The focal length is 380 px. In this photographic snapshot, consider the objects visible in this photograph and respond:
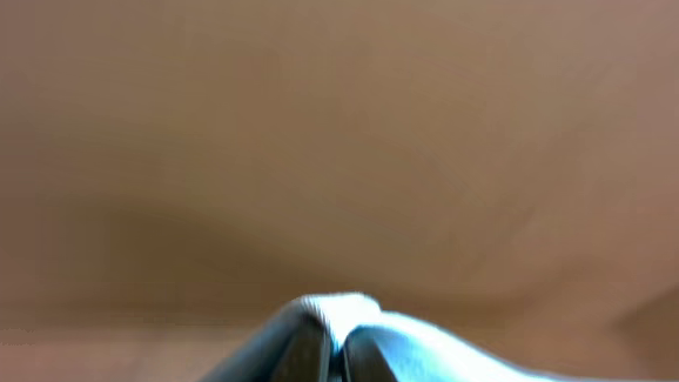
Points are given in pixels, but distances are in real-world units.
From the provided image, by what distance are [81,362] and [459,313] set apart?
1.772 ft

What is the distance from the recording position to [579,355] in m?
0.83

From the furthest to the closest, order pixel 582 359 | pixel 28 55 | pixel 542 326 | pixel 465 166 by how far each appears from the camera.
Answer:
1. pixel 582 359
2. pixel 542 326
3. pixel 465 166
4. pixel 28 55

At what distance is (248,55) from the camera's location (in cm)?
26.8

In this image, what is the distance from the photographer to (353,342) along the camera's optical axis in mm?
73

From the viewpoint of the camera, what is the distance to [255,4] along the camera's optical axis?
245 millimetres

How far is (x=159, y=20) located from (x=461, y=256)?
17.46 inches

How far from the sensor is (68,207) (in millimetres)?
334

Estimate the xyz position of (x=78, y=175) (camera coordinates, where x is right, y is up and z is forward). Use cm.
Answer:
(-21.6, 1.3, 31.2)

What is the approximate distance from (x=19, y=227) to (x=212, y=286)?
7.90 inches

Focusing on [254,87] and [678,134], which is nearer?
[254,87]

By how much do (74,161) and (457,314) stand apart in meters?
0.58

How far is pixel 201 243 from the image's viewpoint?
1.325 ft

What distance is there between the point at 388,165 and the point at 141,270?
293 mm

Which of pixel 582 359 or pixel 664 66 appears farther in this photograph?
pixel 582 359

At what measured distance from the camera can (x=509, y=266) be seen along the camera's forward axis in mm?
561

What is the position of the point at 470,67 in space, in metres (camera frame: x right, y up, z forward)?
(0.106, 0.100, 0.310)

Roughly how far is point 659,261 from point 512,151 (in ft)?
1.56

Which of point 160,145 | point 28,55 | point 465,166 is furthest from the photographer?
point 465,166

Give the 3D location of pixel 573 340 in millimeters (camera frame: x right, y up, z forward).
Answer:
(528, -336, 853)

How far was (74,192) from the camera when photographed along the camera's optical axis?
12.69 inches

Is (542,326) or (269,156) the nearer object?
(269,156)

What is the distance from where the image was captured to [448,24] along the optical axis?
279 millimetres
